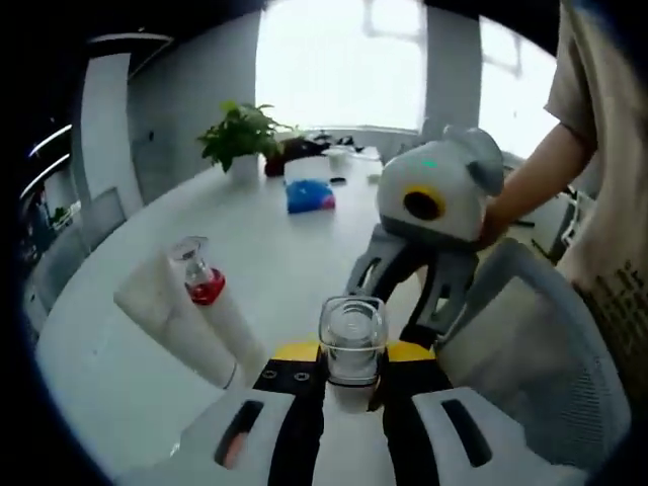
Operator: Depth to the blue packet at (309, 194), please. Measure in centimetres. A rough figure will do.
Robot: The camera is 55 centimetres from the blue packet at (309, 194).
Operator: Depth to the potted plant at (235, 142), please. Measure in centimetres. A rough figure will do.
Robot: The camera is 66 centimetres from the potted plant at (235, 142).
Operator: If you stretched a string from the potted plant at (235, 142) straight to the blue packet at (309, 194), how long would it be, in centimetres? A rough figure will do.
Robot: I get 43 centimetres.
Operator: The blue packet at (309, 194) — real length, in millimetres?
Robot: I'd say 122 millimetres.
